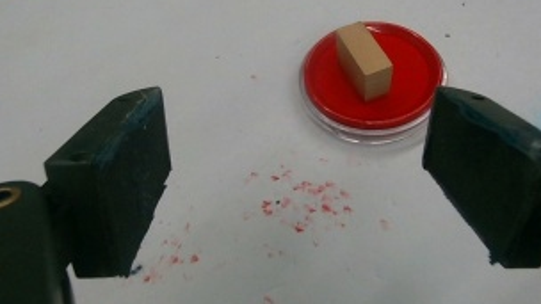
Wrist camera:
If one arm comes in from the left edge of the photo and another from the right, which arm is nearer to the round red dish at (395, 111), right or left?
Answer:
right
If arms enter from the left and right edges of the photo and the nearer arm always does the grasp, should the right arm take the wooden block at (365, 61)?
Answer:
yes
